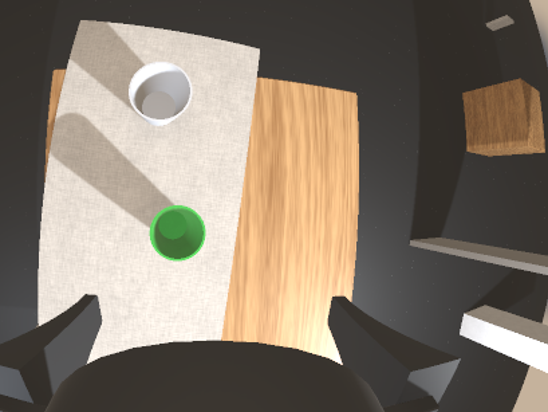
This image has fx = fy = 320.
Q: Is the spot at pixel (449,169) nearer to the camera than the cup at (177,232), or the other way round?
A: cup at (177,232)
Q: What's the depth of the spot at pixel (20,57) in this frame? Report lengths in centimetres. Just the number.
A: 104.7
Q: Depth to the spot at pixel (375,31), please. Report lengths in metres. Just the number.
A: 1.753
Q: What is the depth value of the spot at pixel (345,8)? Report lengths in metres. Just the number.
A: 1.667
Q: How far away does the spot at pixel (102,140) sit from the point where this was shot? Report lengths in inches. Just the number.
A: 17.7
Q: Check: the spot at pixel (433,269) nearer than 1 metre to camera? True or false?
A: False
